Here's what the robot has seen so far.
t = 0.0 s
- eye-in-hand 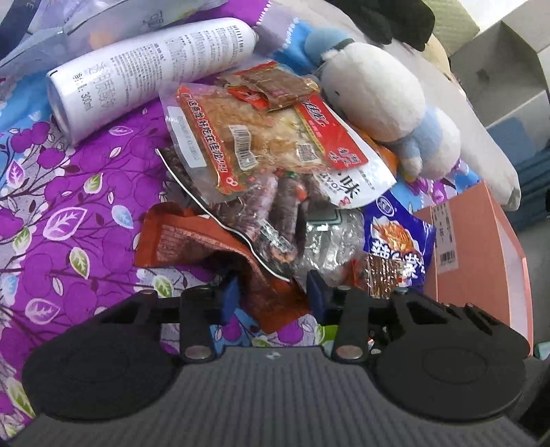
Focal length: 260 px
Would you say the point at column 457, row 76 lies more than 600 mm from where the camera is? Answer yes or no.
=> yes
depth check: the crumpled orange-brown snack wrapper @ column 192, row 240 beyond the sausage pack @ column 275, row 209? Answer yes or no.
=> no
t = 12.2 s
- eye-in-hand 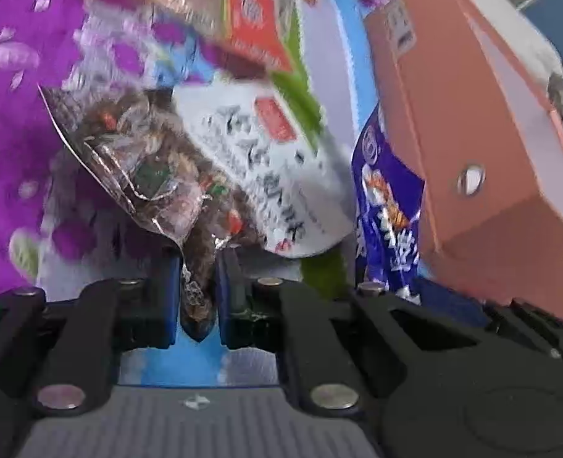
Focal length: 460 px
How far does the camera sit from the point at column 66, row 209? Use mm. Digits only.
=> 175
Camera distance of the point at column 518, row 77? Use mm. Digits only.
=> 559
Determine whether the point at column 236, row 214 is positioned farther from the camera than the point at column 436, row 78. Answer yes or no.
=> no
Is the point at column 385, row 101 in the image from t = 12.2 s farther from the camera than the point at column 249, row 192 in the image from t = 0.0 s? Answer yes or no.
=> yes
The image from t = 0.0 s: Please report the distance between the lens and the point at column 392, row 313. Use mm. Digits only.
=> 82
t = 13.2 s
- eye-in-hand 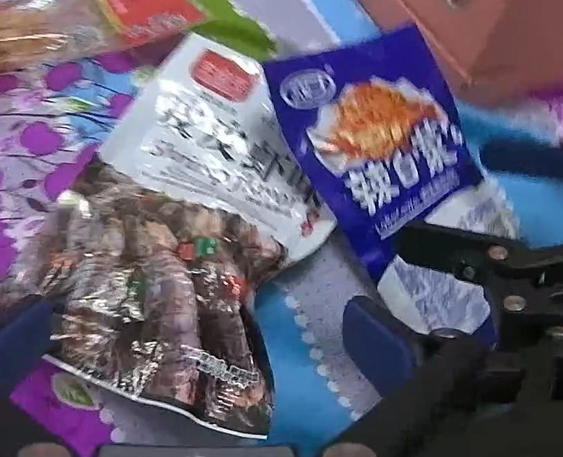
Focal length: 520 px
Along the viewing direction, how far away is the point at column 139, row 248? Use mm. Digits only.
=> 200
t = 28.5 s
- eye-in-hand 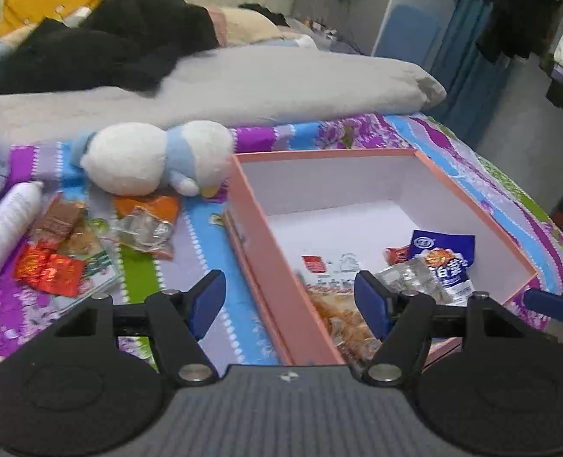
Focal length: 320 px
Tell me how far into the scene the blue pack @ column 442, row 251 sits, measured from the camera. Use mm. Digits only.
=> 453
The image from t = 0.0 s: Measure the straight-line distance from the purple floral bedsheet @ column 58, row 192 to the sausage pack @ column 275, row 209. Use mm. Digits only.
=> 146
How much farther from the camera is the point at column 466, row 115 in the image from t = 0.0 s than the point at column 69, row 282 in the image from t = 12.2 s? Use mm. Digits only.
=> 446
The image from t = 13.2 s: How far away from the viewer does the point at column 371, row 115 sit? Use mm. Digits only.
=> 250
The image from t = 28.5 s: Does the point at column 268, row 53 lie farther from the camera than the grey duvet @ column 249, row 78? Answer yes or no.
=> yes
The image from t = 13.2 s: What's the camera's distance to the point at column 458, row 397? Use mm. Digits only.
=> 83
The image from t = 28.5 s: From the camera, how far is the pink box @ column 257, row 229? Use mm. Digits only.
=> 342
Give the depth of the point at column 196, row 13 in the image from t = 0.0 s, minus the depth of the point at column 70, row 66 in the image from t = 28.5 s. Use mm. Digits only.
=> -353
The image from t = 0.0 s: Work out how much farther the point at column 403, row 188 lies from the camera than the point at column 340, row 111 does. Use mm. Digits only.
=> 49
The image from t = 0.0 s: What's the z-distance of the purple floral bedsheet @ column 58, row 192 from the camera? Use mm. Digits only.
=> 120
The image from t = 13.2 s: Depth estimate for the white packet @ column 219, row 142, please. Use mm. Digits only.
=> 246
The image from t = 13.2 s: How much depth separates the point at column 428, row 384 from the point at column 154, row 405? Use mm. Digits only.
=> 103
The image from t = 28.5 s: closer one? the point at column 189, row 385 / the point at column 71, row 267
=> point at column 189, row 385
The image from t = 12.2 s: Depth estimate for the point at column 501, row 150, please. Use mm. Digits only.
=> 306
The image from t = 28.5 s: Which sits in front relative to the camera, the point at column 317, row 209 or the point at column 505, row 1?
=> point at column 317, row 209
